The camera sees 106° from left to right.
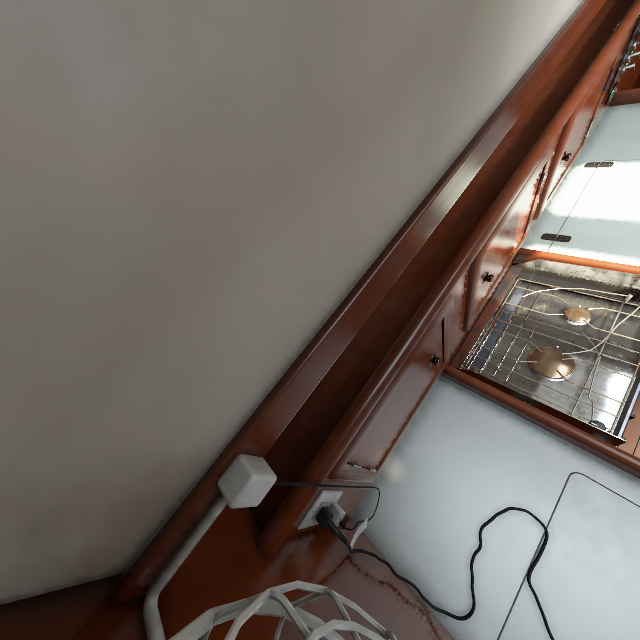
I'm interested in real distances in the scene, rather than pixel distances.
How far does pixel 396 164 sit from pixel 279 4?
6.03 inches

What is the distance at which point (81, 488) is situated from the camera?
15.3cm

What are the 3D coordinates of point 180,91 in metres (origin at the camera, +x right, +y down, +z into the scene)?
(-0.067, -0.110, 0.115)

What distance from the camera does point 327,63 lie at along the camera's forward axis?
158mm

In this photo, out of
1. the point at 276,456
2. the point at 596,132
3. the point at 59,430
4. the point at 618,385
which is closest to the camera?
the point at 59,430

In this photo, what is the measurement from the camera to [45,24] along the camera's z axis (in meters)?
0.085

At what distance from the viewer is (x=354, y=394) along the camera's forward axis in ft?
1.460

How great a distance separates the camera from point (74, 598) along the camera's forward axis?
181mm

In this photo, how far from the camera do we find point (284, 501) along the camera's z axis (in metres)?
0.369

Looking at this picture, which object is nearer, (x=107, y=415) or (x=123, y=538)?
(x=107, y=415)

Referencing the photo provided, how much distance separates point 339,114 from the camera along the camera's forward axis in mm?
178

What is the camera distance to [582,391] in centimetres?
67.3

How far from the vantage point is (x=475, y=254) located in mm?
485

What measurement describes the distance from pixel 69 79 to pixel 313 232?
0.145 meters

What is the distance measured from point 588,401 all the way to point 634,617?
42.9 centimetres

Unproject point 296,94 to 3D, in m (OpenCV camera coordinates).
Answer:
(-0.015, -0.143, 0.152)

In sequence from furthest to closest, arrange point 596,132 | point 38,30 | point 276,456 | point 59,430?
point 596,132, point 276,456, point 59,430, point 38,30

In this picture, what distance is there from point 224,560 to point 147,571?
13.0cm

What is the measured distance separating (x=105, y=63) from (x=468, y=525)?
917 mm

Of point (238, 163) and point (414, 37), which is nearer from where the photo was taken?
point (238, 163)

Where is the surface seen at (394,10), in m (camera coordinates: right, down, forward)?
(0.055, -0.228, 0.177)

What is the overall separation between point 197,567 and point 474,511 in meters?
0.663

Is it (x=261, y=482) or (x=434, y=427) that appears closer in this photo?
(x=261, y=482)
